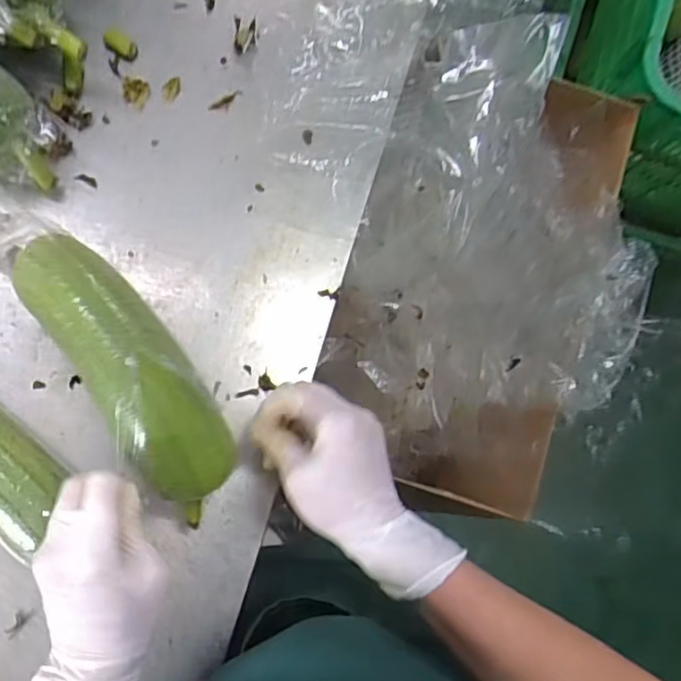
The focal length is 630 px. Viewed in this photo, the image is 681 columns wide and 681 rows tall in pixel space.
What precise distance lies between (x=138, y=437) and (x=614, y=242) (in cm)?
60.3

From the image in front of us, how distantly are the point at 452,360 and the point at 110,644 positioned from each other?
478 mm

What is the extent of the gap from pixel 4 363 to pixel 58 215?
0.388ft

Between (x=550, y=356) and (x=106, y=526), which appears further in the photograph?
(x=550, y=356)

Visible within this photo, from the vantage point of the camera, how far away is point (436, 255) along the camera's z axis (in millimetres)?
589

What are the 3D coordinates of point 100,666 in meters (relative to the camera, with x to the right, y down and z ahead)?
(-0.129, 0.177, 0.304)

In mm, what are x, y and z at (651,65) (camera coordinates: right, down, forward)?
(349, -309, 892)

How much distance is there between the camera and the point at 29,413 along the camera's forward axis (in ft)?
1.394

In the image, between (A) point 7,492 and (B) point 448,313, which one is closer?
(A) point 7,492

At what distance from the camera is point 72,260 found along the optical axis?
40.0cm

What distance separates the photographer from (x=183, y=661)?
1.328ft

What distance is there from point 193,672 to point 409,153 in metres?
0.426

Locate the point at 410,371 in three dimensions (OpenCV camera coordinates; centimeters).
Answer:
(7.1, 4.0, 72.5)

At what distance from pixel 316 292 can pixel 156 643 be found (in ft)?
0.929

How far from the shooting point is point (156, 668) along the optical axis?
1.314 ft

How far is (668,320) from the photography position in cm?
133.9

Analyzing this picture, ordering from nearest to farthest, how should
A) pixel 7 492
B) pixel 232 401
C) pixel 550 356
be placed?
1. pixel 7 492
2. pixel 232 401
3. pixel 550 356

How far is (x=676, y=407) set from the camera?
1358mm

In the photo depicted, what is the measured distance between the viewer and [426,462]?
91.3cm

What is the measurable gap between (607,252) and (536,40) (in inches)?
14.52

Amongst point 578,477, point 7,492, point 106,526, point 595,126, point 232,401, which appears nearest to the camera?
point 106,526

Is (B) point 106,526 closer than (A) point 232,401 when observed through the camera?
Yes

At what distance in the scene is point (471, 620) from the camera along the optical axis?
366 mm
